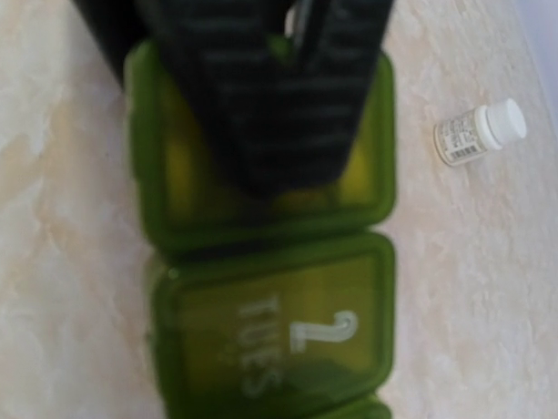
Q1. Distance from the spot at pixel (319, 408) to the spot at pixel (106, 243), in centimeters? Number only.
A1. 11.7

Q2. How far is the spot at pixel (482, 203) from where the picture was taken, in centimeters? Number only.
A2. 35.4

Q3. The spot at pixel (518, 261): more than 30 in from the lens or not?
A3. no

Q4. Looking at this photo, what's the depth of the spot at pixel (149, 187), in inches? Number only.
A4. 2.2

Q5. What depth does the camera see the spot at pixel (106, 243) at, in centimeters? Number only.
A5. 16.4

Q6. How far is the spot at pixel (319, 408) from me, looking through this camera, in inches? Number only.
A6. 2.9

